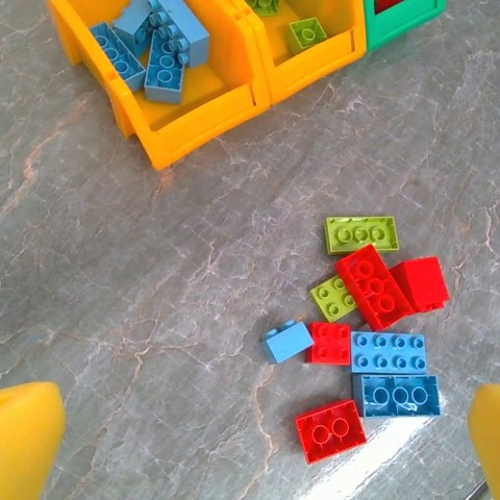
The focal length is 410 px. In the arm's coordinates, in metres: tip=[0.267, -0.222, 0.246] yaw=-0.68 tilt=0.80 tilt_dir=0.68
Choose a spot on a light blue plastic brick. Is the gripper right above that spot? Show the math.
Light blue plastic brick: pixel (282, 343)
Spot straight below the gripper: (205, 393)
Offset right in the picture ≈ 0.054 m
Offset up in the picture ≈ 0.035 m
Picture right, in the arm's axes = (cos(yaw), sin(yaw)) = (cos(-0.68), sin(-0.68)) = (0.778, -0.629)
Picture up, in the arm's axes = (-sin(yaw), cos(yaw)) = (0.629, 0.778)
Move = offset right × picture right + offset up × picture up = 0.054 × (0.778, -0.629) + 0.035 × (0.629, 0.778) = (0.064, -0.007) m
Target = tip + move = (0.267, -0.222) + (0.064, -0.007) = (0.331, -0.229) m
Distance to move = √(0.064² + (-0.007)²) = 0.064 m
Lined up (within 0.02 m)? 0.064 ≥ 0.02, so no
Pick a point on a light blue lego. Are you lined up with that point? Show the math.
Light blue lego: pixel (176, 23)
Spot straight below the gripper: (205, 393)
Offset right in the picture ≈ -0.037 m
Offset up in the picture ≈ 0.291 m
Picture right, in the arm's axes = (cos(yaw), sin(yaw)) = (cos(-0.68), sin(-0.68)) = (0.778, -0.629)
Picture up, in the arm's axes = (-sin(yaw), cos(yaw)) = (0.629, 0.778)
Move = offset right × picture right + offset up × picture up = -0.037 × (0.778, -0.629) + 0.291 × (0.629, 0.778) = (0.154, 0.250) m
Target = tip + move = (0.267, -0.222) + (0.154, 0.250) = (0.421, 0.028) m
Distance to move = √(0.154² + 0.250²) = 0.294 m
Lined up (within 0.02 m)? 0.294 ≥ 0.02, so no
